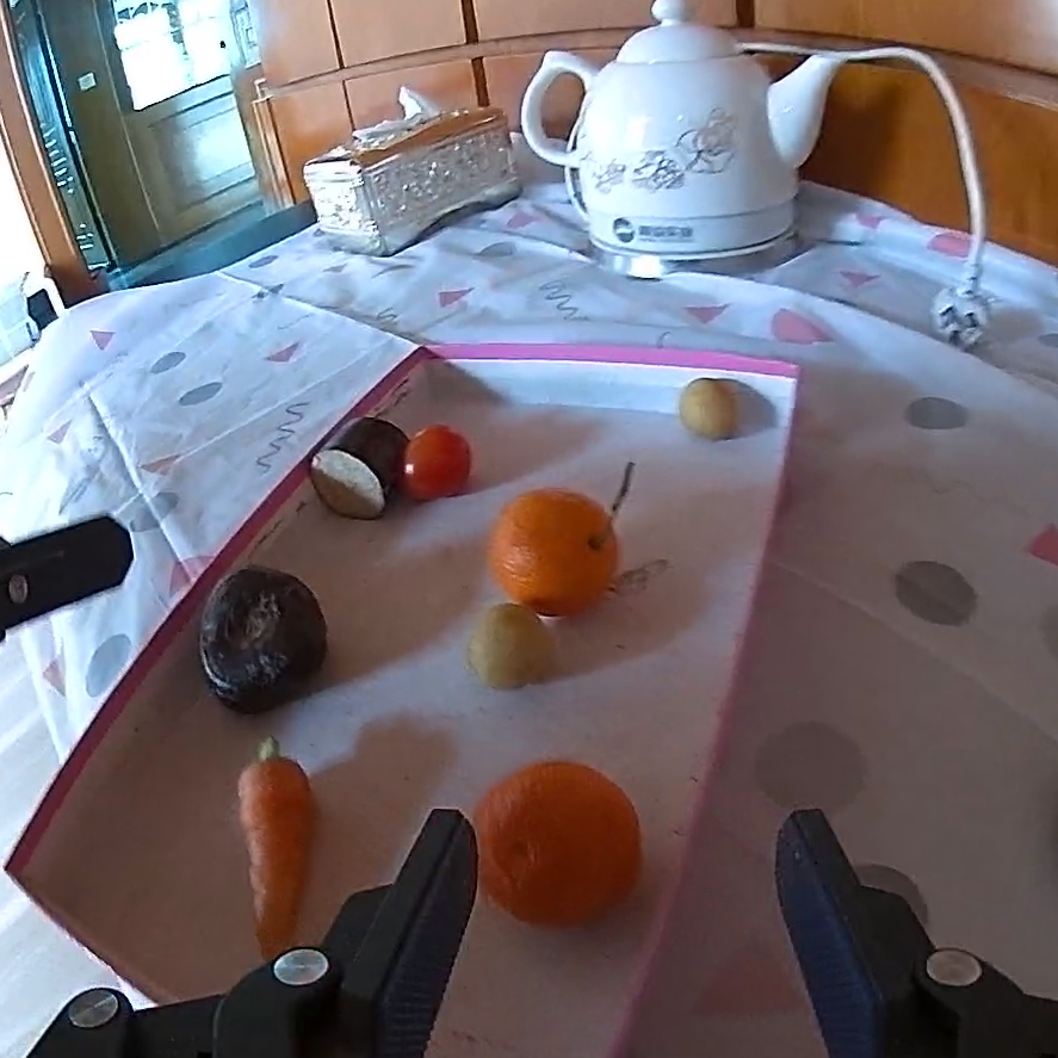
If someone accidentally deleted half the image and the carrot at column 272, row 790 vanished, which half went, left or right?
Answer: left
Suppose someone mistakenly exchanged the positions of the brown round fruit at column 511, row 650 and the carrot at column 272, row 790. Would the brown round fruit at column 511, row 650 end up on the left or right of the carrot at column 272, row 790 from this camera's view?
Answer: left
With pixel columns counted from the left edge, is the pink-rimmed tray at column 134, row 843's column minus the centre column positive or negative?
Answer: negative
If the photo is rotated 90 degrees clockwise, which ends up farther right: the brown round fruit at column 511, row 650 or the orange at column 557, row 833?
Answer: the brown round fruit
